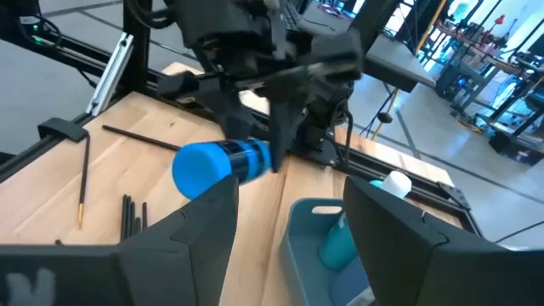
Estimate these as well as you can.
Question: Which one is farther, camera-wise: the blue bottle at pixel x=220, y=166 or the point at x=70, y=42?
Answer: the point at x=70, y=42

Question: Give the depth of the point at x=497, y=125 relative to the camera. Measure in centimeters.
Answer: 367.2 cm

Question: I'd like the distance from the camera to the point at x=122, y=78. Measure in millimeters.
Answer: 505 mm

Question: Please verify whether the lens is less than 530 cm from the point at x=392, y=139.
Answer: yes

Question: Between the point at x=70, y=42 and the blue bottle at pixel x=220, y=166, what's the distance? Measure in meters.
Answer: 0.586 m

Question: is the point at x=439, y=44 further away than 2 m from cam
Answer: yes

